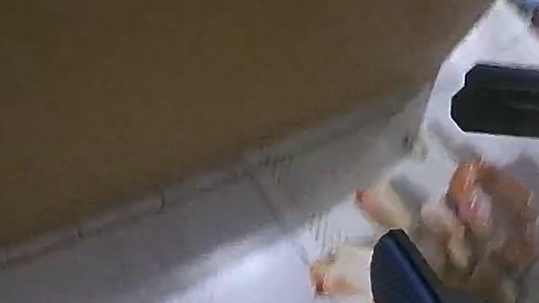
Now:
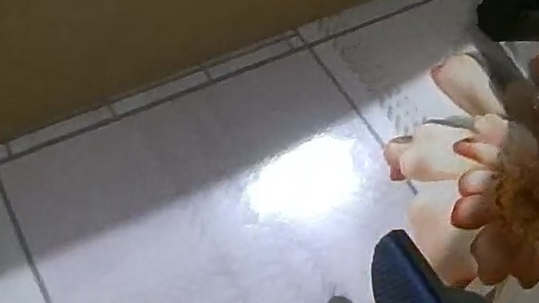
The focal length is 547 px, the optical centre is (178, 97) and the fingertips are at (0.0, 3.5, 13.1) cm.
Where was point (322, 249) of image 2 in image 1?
out of view
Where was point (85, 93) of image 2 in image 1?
[56, 214]
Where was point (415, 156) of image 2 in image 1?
[337, 274]
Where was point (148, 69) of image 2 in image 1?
[111, 194]
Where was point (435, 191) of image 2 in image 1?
out of view
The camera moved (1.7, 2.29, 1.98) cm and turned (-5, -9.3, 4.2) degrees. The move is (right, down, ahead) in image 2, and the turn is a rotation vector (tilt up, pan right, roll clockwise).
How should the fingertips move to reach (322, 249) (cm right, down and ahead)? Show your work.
In image 1: out of view, so can't triangulate
Depth by eye ≈ 13.0 cm
Right of the camera ≈ 3.6 cm
Down from the camera ≈ 3.8 cm
Offset = (right, down, depth) - fingertips = (3.6, 3.8, 13.0) - (0.0, 3.5, 13.1) = (3.6, 0.3, -0.1) cm
Is that point where the fingertips would close? maybe
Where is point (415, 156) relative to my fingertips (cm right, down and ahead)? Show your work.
In image 1: (337, 274)
Lens distortion: too large to triangulate
Depth by eye ≈ 14.8 cm
Right of the camera ≈ 6.9 cm
Down from the camera ≈ 1.7 cm
Offset = (right, down, depth) - fingertips = (6.9, 1.7, 14.8) - (0.0, 3.5, 13.1) = (6.9, -1.8, 1.7) cm
Is that point where the fingertips would close? no
